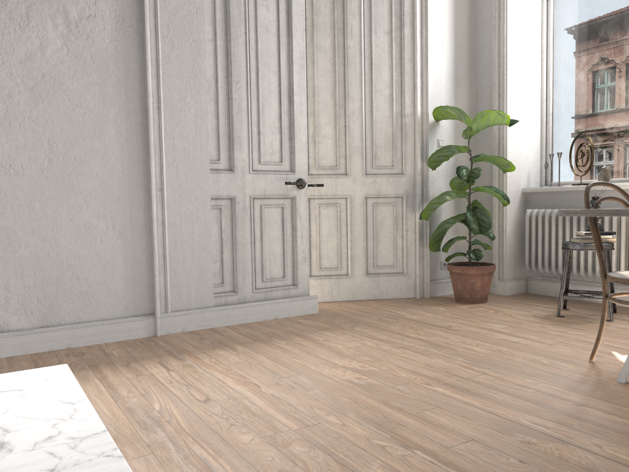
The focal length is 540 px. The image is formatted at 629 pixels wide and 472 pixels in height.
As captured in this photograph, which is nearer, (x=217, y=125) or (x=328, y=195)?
(x=217, y=125)

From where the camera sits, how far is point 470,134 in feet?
14.6

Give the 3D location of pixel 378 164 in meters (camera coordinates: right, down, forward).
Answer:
(0.54, -0.65, 4.65)

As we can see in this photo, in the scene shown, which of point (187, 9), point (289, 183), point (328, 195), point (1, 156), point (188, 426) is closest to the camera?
point (188, 426)

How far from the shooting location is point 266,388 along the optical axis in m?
2.46

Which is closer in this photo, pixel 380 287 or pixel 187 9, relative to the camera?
pixel 187 9

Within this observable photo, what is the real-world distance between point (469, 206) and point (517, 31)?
1.62m

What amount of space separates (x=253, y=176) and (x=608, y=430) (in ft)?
8.84

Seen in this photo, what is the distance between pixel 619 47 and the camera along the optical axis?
4.37m

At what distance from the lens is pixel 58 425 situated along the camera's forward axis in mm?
1077

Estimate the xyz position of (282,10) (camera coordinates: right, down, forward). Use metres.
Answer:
(-0.24, -1.68, 3.97)

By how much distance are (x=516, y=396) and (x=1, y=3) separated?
3.32 meters

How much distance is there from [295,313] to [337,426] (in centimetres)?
206

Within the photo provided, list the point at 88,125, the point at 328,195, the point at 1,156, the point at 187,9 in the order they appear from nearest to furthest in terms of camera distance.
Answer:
the point at 1,156
the point at 88,125
the point at 187,9
the point at 328,195

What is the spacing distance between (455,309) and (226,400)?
2391 millimetres

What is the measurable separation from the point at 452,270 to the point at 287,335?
1678 millimetres

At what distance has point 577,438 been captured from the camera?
1879mm

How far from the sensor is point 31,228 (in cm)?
314

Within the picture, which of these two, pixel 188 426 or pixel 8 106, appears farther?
pixel 8 106

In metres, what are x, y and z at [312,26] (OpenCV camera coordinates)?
(-0.02, -1.76, 4.49)

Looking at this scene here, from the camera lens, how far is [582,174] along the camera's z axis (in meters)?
4.69

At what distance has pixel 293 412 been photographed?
216 cm

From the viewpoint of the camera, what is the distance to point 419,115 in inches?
183
